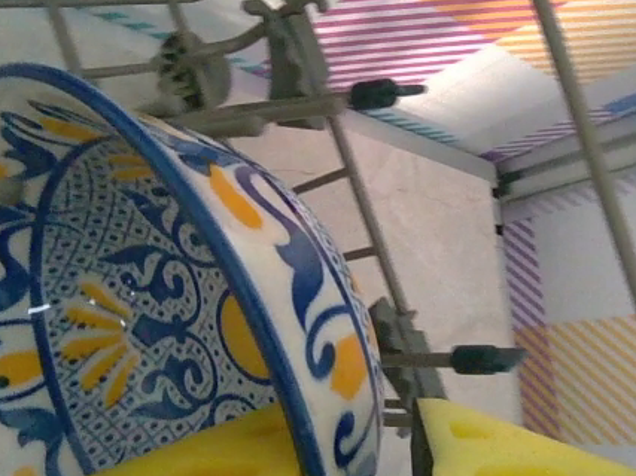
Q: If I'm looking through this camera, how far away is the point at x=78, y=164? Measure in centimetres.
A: 12.2
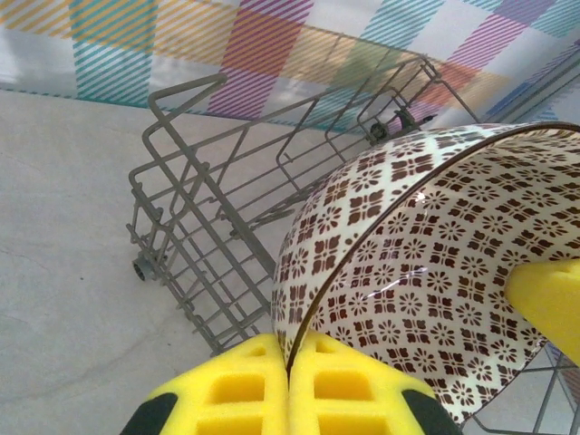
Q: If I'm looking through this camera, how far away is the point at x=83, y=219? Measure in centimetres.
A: 39.8
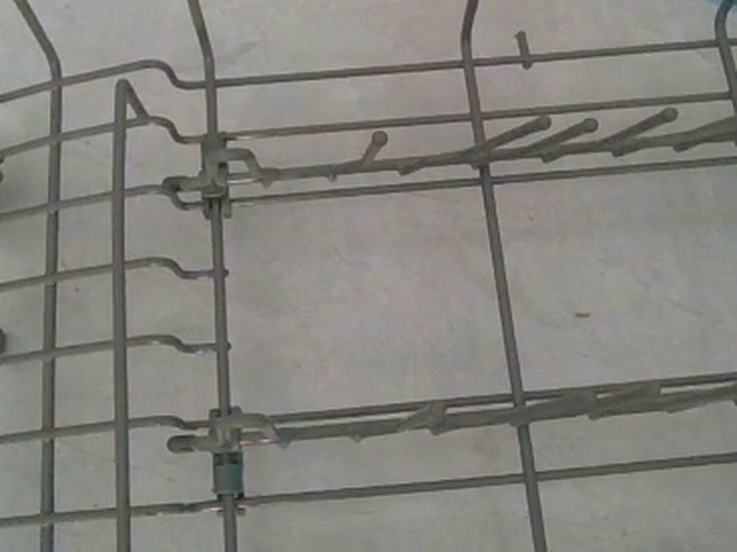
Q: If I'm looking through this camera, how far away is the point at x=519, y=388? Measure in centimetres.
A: 32.7
